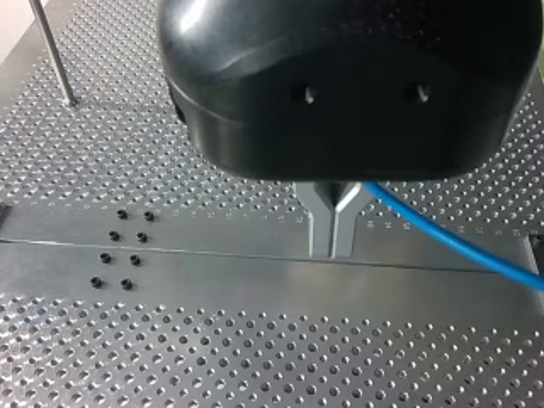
<question>how far is it the spot at (79, 318) to the spot at (136, 68)
A: 0.293 m
B: 0.208 m
C: 0.413 m
D: 0.148 m</question>
<answer>C</answer>
<question>Tell me which of the spot at (497, 328) and the spot at (136, 68) sits nearer to the lens.
A: the spot at (136, 68)
B: the spot at (497, 328)</question>
<answer>B</answer>
<question>From the camera, how far is the spot at (359, 362)?
A: 0.886 m
B: 0.240 m
C: 0.461 m</question>
<answer>C</answer>
